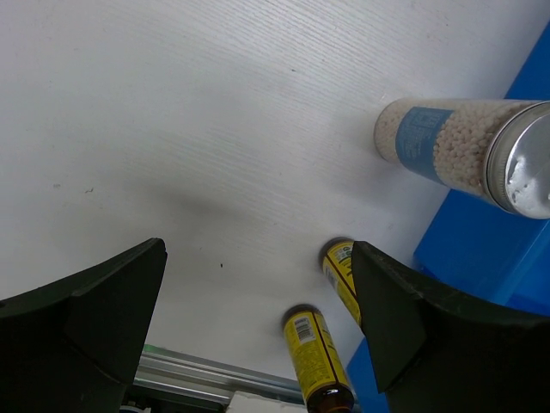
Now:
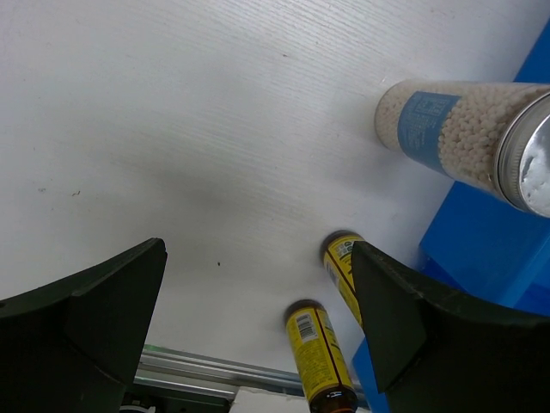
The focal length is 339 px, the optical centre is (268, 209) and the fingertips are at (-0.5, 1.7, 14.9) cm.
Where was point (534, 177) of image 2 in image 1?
[519, 180]
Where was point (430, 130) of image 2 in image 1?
[425, 140]
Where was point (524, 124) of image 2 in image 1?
[509, 133]
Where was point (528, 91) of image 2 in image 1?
[513, 106]
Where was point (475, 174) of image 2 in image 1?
[467, 179]
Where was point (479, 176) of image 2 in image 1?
[470, 181]
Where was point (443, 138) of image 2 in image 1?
[438, 147]
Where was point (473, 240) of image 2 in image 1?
[465, 247]
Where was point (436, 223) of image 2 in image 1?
[431, 232]
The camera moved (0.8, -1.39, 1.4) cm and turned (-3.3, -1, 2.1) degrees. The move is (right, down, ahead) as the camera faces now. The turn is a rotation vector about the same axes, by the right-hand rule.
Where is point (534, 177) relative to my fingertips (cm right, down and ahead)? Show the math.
Same point in image 1: (519, 180)
Lens distortion: small
With the camera's turn undone = (519, 180) rotated by (3.3, 1, -2.1) degrees = (529, 150)
Disparity in y = 150 − 177 = -27 px
Pixels from centre = 150 − 209 = -59 px
Depth = (focal length × move down − pixels from centre × move ahead) / disparity = (339 × (-1.39) − (-59) × 1.4) / (-27) = (-471.21 − (-82.6)) / (-27) = -388.61 / (-27) = 14.4 cm
Right of the camera ≈ 11.5 cm
Down from the camera ≈ -1.4 cm
From the fingertips = (right, down, depth) − fingertips = (11.5, -1.4, 14.4) − (-0.5, 1.7, 14.9) = (12.0, -3.1, -0.5) cm
If I closed now, would that point be between the fingertips? no
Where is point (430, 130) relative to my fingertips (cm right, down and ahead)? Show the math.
Same point in image 1: (425, 140)
Lens distortion: small
With the camera's turn undone = (425, 140) rotated by (3.3, 1, -2.1) degrees = (431, 113)
Disparity in y = 113 − 130 = -17 px
Pixels from centre = 113 − 209 = -96 px
Depth = (focal length × move down − pixels from centre × move ahead) / disparity = (339 × (-1.39) − (-96) × 1.4) / (-17) = (-471.21 − (-134.4)) / (-17) = -336.81 / (-17) = 19.8 cm
Right of the camera = (x − centre x) × depth / focal length = (430 − 268) × 19.8 / 339 = 9.5 cm
Down from the camera = (y − centre y) × depth / focal length = (130 − 209) × 19.8 / 339 = -4.6 cm
From the fingertips = (right, down, depth) − fingertips = (9.5, -4.6, 19.8) − (-0.5, 1.7, 14.9) = (10.0, -6.3, 4.9) cm
If I closed now, would that point be between the fingertips? no
